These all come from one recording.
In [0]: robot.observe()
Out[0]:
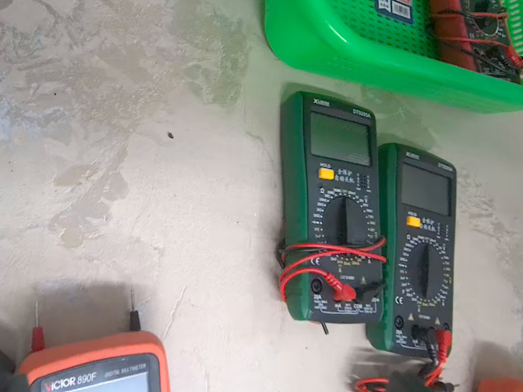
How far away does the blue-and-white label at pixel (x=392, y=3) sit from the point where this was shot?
around 402 millimetres
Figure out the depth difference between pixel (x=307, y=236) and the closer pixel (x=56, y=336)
around 63 millimetres
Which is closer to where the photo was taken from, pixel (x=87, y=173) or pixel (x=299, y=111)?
pixel (x=87, y=173)
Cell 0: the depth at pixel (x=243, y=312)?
around 286 millimetres
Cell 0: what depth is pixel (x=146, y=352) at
around 206 millimetres
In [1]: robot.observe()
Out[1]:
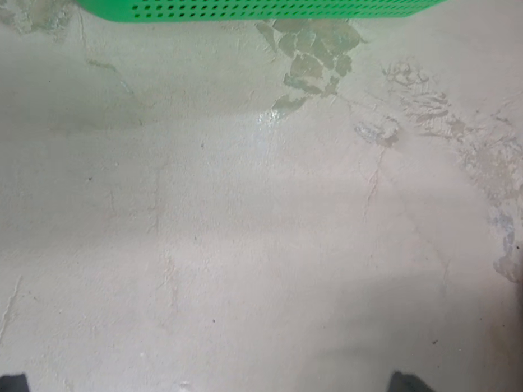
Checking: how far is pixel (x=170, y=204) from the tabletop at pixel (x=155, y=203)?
around 9 millimetres
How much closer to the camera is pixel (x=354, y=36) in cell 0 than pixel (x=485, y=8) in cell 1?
166 millimetres
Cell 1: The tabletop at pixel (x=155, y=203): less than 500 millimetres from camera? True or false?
true
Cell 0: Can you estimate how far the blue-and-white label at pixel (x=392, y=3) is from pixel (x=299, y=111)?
around 189 millimetres
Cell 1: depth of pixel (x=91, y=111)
around 213 millimetres
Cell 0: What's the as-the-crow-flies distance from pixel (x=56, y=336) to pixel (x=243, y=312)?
around 128 millimetres
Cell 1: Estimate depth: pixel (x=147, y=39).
around 236 millimetres
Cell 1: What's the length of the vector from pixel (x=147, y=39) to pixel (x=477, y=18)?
around 336 millimetres
